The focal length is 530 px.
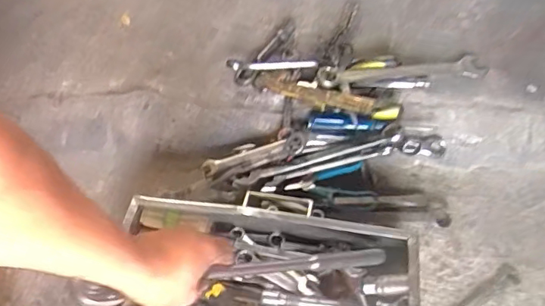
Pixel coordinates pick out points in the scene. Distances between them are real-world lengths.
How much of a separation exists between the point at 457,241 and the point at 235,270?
0.39 metres

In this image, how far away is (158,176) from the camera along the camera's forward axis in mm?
884

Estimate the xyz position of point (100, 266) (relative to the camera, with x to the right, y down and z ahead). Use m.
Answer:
(-0.136, 0.090, 0.419)

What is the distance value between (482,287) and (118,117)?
63.5cm

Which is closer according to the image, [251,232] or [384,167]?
[251,232]

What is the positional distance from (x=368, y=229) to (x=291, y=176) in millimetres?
168

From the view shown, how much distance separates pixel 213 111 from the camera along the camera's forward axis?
0.88 m

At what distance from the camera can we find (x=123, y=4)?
1.04 meters

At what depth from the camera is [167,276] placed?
1.566 feet

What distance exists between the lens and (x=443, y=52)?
93.8 centimetres

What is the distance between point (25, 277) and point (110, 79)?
1.147 ft

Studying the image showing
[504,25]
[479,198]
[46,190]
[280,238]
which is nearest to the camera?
[46,190]

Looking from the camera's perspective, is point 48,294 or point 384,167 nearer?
point 48,294

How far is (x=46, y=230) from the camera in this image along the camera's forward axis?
1.154ft

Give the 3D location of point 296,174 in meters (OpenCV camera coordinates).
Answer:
(0.037, 0.034, 0.827)

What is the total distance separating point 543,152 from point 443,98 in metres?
0.18

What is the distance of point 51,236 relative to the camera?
1.181 feet

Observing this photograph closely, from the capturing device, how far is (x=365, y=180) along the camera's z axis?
2.896 feet

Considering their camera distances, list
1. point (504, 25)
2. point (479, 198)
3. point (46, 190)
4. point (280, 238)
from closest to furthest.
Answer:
1. point (46, 190)
2. point (280, 238)
3. point (479, 198)
4. point (504, 25)

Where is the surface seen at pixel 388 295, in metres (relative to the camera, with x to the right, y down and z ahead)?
(0.155, 0.190, 0.710)

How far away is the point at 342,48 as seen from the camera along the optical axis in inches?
35.41

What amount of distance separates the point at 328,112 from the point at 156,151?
0.29 m

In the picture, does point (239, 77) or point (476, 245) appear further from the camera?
point (239, 77)
